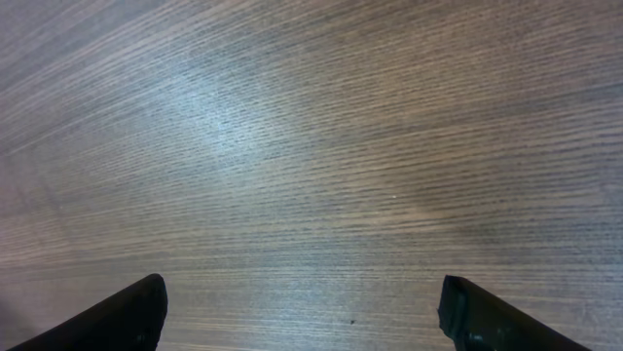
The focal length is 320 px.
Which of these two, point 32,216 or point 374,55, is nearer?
point 374,55

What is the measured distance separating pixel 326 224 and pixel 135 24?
0.552ft

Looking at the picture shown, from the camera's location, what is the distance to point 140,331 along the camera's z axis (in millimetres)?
80

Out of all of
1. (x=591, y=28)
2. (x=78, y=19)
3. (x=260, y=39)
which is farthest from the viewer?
(x=78, y=19)

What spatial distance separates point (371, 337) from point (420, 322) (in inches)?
1.27

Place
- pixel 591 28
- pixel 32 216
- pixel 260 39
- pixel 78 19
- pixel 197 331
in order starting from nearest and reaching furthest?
1. pixel 591 28
2. pixel 260 39
3. pixel 78 19
4. pixel 197 331
5. pixel 32 216

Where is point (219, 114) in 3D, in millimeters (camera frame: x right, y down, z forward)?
(-53, -36, 188)

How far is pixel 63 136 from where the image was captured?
23.9 centimetres

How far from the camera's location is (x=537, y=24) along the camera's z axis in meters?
0.127

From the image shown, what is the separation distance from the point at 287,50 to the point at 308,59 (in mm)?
12

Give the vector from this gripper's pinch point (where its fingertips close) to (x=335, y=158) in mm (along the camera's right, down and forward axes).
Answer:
(15, -44, 76)

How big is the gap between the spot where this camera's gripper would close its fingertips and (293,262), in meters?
0.104

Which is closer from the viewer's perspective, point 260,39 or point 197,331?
point 260,39

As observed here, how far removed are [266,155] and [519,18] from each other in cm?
13.5

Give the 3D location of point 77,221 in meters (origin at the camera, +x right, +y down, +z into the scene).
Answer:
(-0.191, 0.039, 0.259)

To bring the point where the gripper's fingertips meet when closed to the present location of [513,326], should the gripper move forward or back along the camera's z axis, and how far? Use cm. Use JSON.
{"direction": "back", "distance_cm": 3.0}

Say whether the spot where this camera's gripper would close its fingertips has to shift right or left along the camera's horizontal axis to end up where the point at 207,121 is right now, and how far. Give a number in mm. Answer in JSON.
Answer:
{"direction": "left", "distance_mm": 61}

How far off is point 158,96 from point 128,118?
32 mm

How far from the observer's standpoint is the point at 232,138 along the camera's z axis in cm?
18.9

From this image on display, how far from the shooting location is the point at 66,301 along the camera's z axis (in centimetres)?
29.4

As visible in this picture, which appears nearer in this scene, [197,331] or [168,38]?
[168,38]

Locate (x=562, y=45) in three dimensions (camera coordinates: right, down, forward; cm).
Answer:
(10.2, -5.2, 12.6)

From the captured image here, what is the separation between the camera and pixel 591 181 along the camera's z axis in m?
0.134

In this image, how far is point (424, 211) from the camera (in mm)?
161

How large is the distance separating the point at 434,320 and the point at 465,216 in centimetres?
6.3

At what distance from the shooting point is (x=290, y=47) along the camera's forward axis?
164 mm

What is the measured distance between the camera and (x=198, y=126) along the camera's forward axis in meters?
0.195
